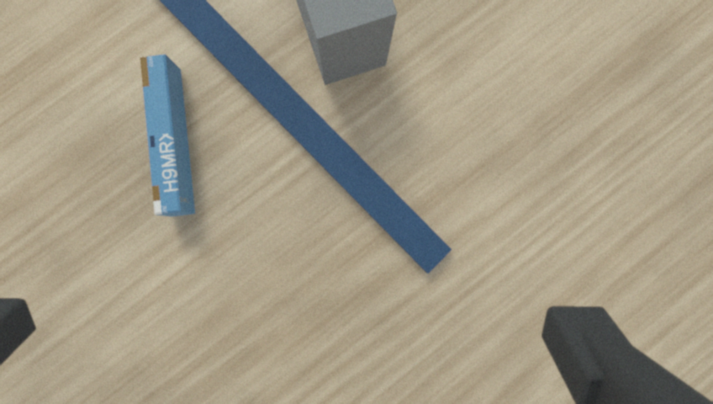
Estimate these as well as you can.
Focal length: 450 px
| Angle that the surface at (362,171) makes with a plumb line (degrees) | 90 |
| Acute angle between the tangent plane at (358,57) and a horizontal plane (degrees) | 90 |
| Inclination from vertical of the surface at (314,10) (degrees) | 90 |
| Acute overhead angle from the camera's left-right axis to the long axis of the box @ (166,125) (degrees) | 83 |
